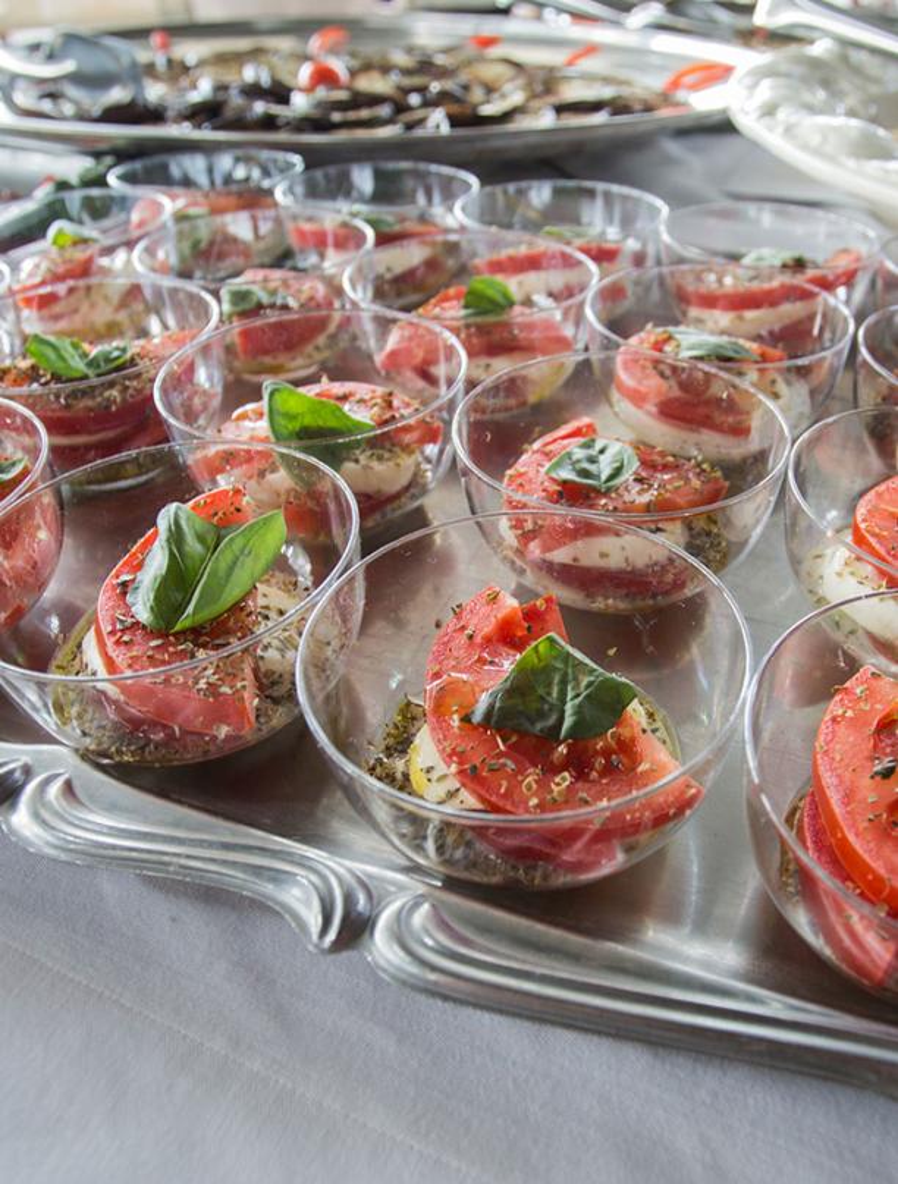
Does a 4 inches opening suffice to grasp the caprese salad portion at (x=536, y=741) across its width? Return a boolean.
True
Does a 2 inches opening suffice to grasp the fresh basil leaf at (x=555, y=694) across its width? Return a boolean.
True
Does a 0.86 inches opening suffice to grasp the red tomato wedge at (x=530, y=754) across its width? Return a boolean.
False
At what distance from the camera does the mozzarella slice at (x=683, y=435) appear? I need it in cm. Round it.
Roughly 45 centimetres.
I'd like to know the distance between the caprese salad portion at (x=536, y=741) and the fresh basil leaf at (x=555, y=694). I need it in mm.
Roughly 12 millimetres.
